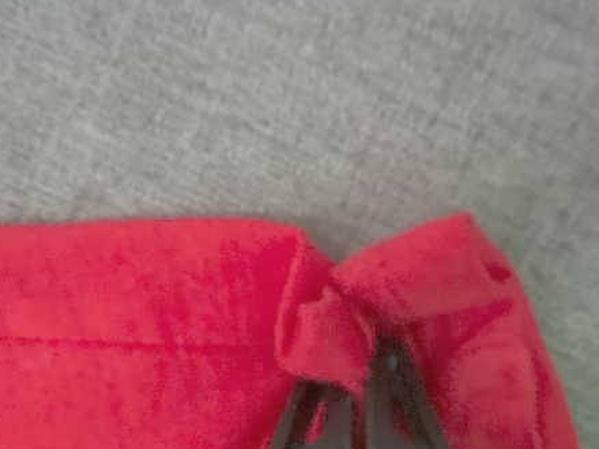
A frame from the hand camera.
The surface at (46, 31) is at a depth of one hundred five millimetres.
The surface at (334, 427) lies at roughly eighty-one millimetres from the camera.
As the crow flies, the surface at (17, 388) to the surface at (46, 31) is fifty-three millimetres.
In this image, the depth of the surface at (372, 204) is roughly ninety-nine millimetres.
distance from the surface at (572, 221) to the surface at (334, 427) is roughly forty-seven millimetres
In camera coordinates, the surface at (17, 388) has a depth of one hundred millimetres.
